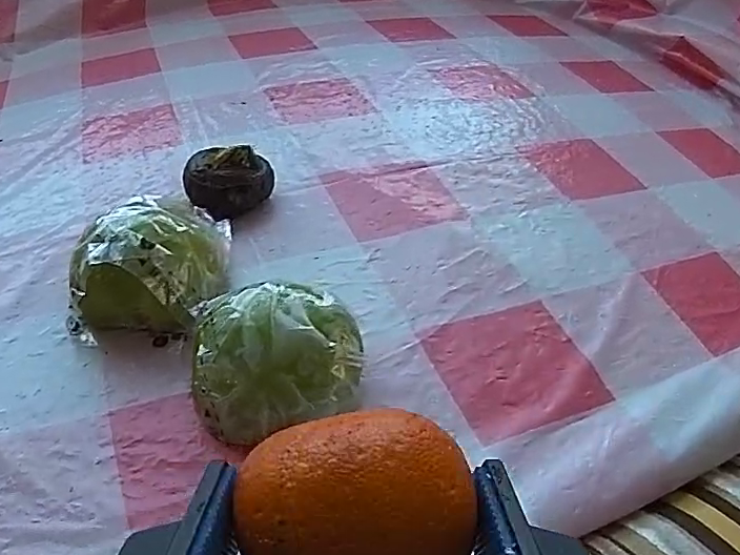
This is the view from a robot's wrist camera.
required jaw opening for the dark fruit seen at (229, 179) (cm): 4.1
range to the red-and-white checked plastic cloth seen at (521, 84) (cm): 41.8
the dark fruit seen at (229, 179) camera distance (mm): 279
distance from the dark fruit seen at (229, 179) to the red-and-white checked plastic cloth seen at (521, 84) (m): 0.241
